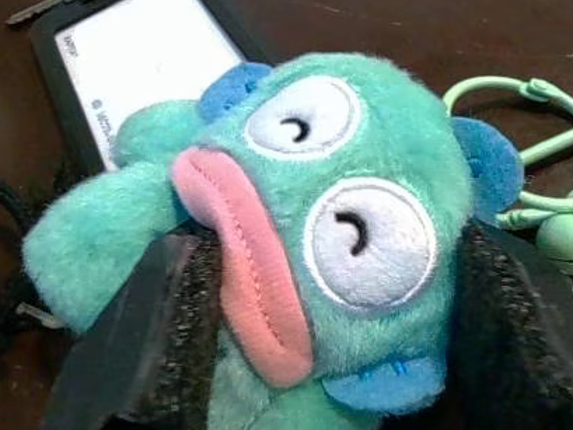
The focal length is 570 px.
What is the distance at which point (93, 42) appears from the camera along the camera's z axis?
0.558 ft

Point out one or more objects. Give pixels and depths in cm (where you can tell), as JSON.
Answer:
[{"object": "green ring", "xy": [530, 140]}, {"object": "black holder", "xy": [146, 48], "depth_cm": 16.3}, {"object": "teal plush fish", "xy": [307, 244], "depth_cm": 9.3}]

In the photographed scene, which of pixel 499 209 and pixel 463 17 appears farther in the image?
pixel 463 17

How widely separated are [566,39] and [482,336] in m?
0.096

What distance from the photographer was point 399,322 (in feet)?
0.308

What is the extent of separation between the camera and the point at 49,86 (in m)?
0.165

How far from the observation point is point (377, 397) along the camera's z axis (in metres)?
0.095

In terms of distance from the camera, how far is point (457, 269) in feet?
0.317

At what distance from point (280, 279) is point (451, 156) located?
38mm

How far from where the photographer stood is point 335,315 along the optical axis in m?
0.094

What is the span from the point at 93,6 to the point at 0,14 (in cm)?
4.3

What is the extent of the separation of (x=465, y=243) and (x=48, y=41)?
145 mm

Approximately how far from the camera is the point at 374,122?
0.326 ft

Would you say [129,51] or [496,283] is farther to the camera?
[129,51]

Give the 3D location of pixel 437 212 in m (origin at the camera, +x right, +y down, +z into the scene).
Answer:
(0.025, -0.001, 0.096)

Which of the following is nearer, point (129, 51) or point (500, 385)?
point (500, 385)

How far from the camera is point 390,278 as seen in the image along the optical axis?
0.093 metres

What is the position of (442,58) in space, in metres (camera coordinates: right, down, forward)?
(0.041, -0.042, 0.148)
